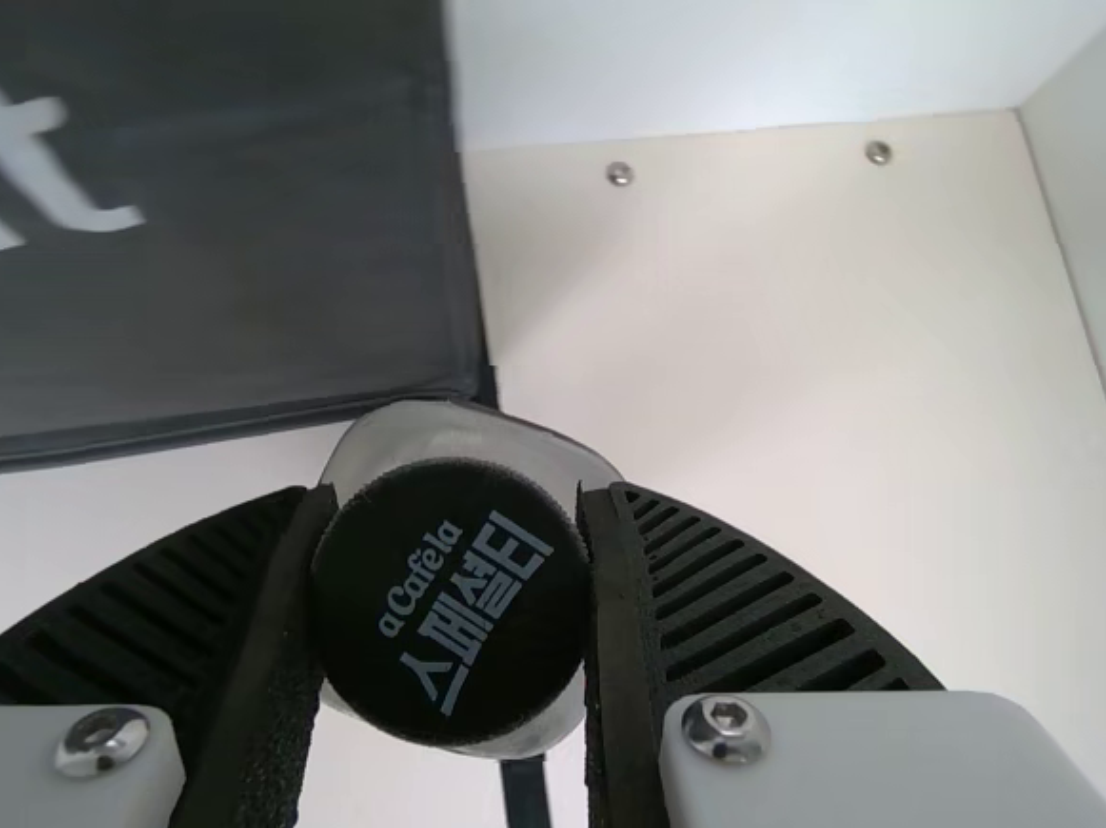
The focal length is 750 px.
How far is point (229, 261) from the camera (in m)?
0.191
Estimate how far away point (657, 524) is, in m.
0.108
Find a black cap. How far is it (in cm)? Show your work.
Location: (450, 571)
Edges: (450, 461), (450, 745)
Span in pixels = 745 − 461 = 284 px
True span ≈ 3.7 cm
Distance = focal length × true span ÷ span in pixels = 750 × 3.7 ÷ 284 = 9.8 cm
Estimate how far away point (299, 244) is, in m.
0.191
